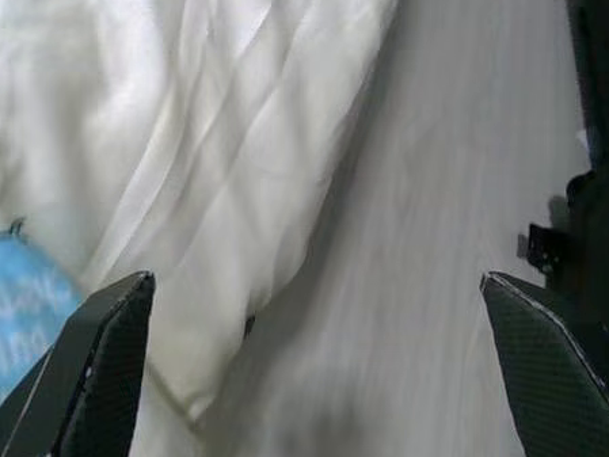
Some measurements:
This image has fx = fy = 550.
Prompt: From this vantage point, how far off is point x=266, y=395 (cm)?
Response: 61.5 cm, roughly.

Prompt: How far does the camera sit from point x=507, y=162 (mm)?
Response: Its depth is about 832 mm.

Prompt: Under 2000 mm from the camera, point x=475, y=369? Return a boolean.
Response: True

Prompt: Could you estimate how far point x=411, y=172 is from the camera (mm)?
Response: Around 780 mm.

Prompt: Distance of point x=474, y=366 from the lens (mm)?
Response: I'd say 700 mm.

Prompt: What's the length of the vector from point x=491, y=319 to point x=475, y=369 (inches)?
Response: It comes to 24.6 in.

